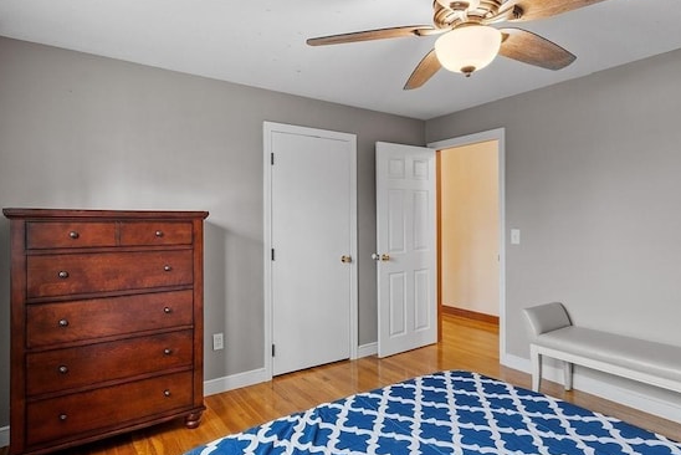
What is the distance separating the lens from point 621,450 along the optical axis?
1.36 m

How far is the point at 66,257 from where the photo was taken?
2263 mm

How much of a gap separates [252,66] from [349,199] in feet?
4.83

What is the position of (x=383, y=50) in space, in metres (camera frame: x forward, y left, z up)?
(2.62, -0.27, 1.12)

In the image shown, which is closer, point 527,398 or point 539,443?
point 539,443

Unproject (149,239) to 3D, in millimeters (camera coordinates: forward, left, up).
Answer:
(2493, 1113, -68)

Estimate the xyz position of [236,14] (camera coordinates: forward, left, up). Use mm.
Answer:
(2195, 542, 1118)

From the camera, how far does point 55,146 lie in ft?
8.63

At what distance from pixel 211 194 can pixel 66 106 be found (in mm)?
1046

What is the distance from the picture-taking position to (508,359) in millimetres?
3675

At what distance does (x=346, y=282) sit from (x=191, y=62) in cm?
219

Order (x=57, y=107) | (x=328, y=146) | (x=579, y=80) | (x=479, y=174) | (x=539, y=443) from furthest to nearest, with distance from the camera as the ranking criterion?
(x=479, y=174) → (x=328, y=146) → (x=579, y=80) → (x=57, y=107) → (x=539, y=443)

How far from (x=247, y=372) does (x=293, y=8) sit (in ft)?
8.60

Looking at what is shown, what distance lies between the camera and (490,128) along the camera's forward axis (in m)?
3.81

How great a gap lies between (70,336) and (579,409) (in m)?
2.46

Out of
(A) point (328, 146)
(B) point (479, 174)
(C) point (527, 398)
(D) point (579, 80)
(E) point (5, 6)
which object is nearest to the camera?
(C) point (527, 398)

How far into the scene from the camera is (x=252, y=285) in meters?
3.37

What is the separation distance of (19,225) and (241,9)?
61.2 inches

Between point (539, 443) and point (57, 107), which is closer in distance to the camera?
point (539, 443)

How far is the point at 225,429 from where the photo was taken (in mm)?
2662

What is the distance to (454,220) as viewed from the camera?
19.1ft

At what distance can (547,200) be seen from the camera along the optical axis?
133 inches
